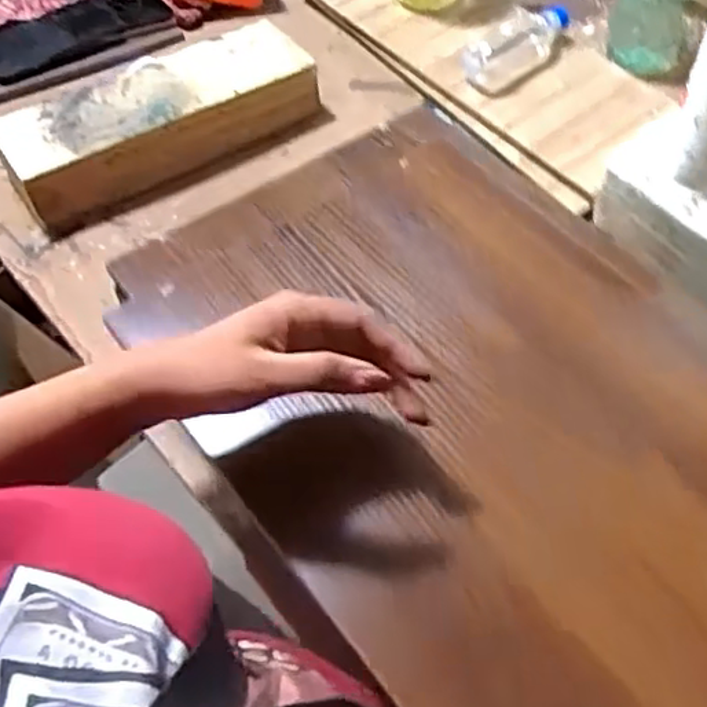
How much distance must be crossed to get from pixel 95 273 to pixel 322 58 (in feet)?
1.372

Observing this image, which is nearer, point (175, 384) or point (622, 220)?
point (175, 384)

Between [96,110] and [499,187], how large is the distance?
46.5cm

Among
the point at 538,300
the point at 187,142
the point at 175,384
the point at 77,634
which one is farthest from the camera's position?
the point at 187,142

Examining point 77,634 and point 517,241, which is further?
point 517,241

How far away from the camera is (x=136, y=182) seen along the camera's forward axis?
936 mm

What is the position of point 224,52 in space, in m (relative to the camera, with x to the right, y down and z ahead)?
(-0.148, -0.347, 0.966)

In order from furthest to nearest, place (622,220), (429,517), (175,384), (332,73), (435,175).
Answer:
1. (332,73)
2. (622,220)
3. (435,175)
4. (429,517)
5. (175,384)

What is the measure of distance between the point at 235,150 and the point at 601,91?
43.4 cm

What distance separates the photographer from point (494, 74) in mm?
999

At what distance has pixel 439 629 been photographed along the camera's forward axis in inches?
18.57

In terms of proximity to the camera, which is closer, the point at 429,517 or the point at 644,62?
the point at 429,517

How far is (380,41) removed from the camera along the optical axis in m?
1.067

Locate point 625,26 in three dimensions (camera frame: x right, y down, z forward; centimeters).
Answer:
(33.9, -40.8, 101.3)

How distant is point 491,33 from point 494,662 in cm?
77.0

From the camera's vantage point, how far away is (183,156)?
95.7 centimetres

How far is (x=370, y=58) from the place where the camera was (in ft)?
3.535

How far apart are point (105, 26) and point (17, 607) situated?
1.030 meters

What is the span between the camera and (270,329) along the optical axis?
1.491 feet

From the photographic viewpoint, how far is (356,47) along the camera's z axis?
1.099 meters

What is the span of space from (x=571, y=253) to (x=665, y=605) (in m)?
0.281

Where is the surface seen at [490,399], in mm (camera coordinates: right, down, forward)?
(93, 31, 569)

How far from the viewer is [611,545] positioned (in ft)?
1.639
